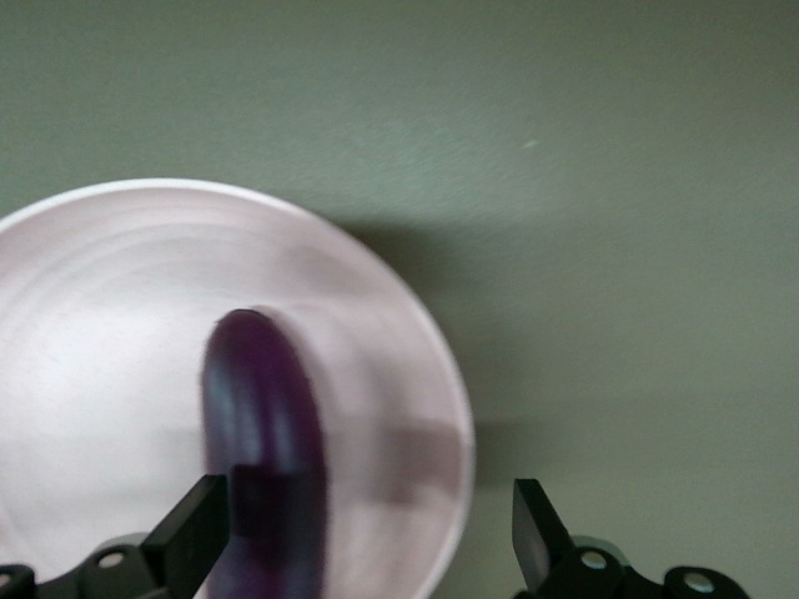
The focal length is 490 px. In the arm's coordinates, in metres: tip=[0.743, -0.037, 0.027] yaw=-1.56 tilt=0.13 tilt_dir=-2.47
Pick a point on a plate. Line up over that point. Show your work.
Plate: pixel (122, 271)
Spot straight below the gripper: (371, 445)
Offset right in the picture ≈ -0.087 m
Offset up in the picture ≈ 0.073 m
Picture right, in the arm's axes = (cos(yaw), sin(yaw)) = (cos(-1.56), sin(-1.56)) = (0.011, -1.000)
Picture up, in the arm's axes = (-sin(yaw), cos(yaw)) = (1.000, 0.011)
Move = offset right × picture right + offset up × picture up = -0.087 × (0.011, -1.000) + 0.073 × (1.000, 0.011) = (0.072, 0.088) m
New position = tip + move = (0.743, -0.037) + (0.072, 0.088) = (0.815, 0.051) m
Length of the move = √(0.072² + 0.088²) = 0.114 m
Already lined up (within 0.02 m)? 0.114 ≥ 0.02, so no
